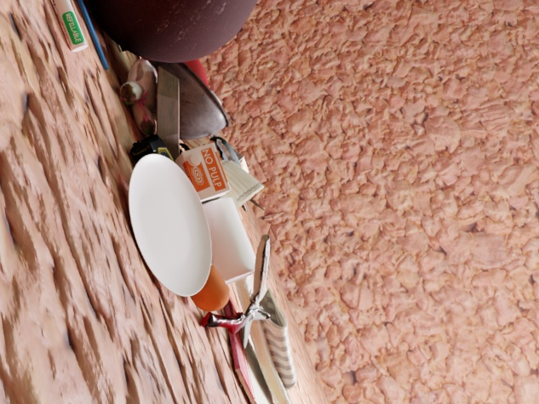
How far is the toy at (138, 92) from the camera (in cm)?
97.0
